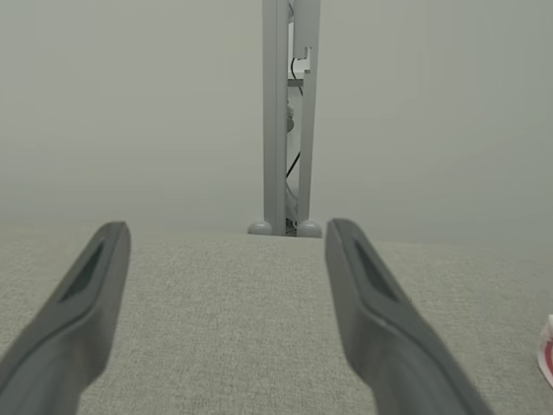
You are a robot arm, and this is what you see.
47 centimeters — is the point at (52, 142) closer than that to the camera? no
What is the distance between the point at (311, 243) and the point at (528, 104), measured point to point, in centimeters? Approximately 38.6 centimeters.
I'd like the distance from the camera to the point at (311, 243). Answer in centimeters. Close to 46.2 centimeters.
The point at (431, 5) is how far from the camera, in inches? Estimated at 24.1 inches.
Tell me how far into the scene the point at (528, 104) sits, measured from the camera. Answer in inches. It's 25.7 inches away.
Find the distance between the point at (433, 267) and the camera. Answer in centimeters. Depth: 42.2 centimeters.
